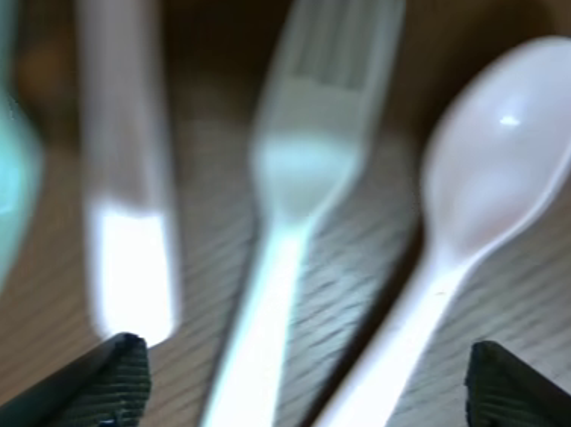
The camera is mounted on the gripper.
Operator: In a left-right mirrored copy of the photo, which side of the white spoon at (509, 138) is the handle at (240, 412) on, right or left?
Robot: Right
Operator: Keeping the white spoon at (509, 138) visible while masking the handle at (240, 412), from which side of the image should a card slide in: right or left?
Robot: Left
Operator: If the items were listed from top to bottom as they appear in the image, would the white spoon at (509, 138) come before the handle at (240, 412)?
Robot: Yes
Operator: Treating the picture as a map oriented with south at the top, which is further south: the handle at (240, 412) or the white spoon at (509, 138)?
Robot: The white spoon
